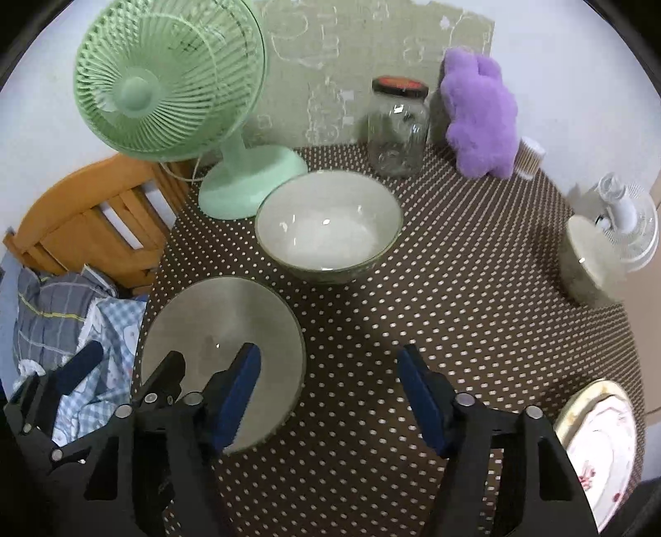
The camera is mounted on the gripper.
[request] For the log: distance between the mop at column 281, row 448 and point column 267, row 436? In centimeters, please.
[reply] There isn't a mop in this view.
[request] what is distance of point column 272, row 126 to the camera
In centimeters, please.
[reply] roughly 36.8 cm
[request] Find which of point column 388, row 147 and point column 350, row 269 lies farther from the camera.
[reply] point column 388, row 147
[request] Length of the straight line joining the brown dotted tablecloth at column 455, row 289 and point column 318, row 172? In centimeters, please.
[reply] roughly 18.3 cm
